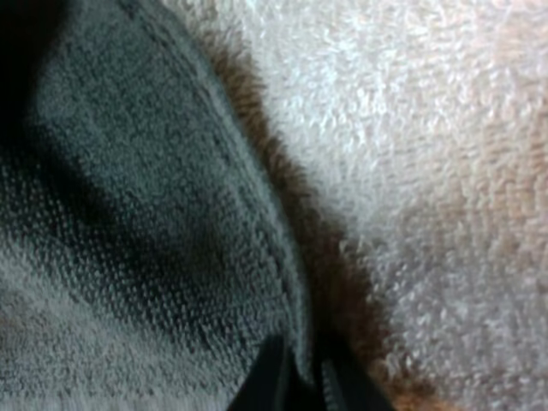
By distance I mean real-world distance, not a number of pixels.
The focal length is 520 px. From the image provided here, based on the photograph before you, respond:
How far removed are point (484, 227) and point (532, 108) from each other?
0.89 inches

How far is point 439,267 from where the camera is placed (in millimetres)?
103

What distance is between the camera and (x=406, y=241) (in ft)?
0.34

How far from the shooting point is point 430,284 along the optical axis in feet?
0.34

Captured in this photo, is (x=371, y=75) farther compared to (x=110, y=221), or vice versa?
(x=110, y=221)

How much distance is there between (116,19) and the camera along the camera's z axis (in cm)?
12.3

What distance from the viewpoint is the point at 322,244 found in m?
0.11

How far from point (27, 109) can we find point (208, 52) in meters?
0.06

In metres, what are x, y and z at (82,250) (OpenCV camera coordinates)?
(-0.050, 0.009, 0.131)

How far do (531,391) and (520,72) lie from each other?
0.06m

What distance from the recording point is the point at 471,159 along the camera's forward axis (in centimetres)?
9.4

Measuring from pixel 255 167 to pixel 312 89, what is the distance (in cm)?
2.1

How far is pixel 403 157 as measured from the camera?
99 mm

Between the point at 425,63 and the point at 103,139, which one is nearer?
the point at 425,63

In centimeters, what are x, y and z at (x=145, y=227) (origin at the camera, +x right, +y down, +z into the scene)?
(-3.3, 0.3, 12.8)

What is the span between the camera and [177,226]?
12.5cm

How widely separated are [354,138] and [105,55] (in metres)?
0.07

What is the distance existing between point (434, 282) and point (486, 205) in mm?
19

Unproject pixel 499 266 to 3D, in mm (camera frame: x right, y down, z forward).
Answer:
(41, 10, 98)

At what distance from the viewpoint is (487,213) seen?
0.10 m
